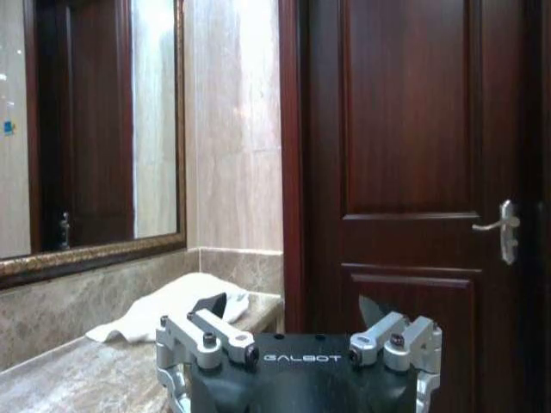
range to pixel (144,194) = 128 centimeters
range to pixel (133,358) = 64 centimeters
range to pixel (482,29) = 91 centimeters
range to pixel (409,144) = 99 centimeters
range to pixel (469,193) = 92 centimeters
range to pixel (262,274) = 106 centimeters
